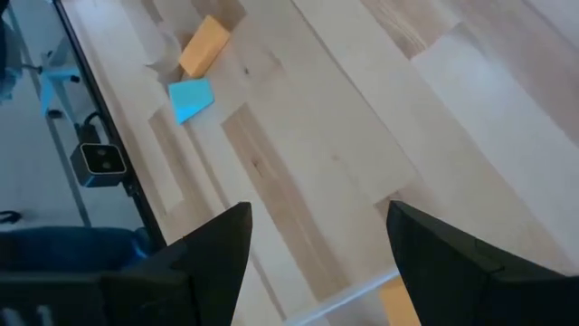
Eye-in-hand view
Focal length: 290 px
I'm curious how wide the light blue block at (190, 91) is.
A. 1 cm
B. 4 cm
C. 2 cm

B. 4 cm

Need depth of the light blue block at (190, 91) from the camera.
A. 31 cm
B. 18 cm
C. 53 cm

A. 31 cm

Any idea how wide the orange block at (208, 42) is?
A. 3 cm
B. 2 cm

A. 3 cm

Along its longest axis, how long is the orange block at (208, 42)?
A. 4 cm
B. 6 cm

B. 6 cm

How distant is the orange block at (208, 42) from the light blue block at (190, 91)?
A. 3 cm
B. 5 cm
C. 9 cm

B. 5 cm

